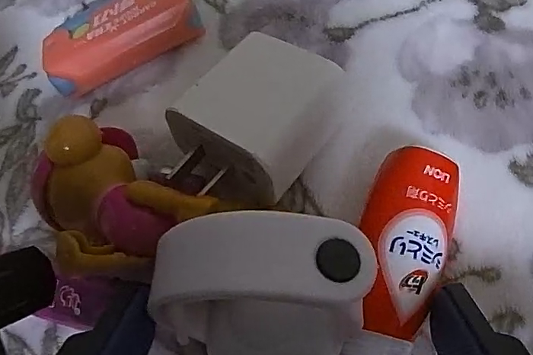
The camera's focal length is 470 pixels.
- For my lab report, what is the width of the white plug adapter at pixel <256, 118>? Give it in inches.
- 1.6 inches
- Out of the white plug adapter at pixel <256, 118> and the white oval gadget at pixel <269, 286>, which is closer in?
- the white oval gadget
- Measure the straight-line distance from the white plug adapter at pixel <256, 118> to the white oval gadget at pixel <269, 286>. Give it in inches.
- 2.2 inches
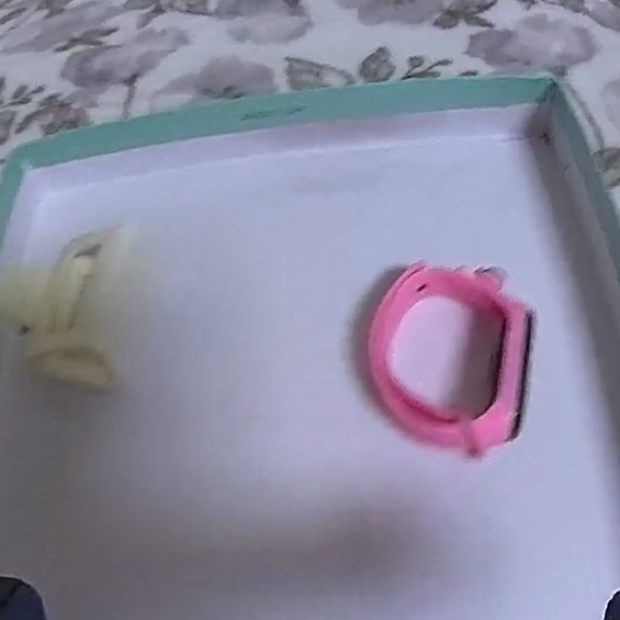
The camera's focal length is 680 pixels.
- For my lab report, what is the width of the pink watch? Give it in inches.
- 1.9 inches
